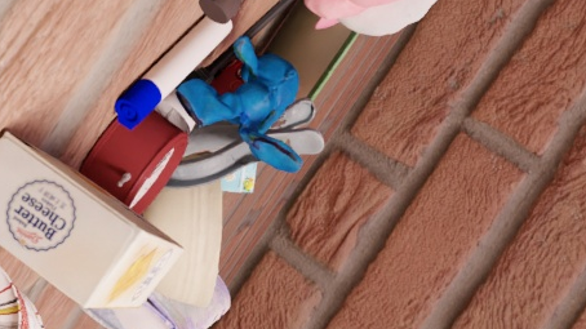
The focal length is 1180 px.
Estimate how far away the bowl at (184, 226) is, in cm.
113.2
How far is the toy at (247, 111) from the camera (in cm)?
98.5
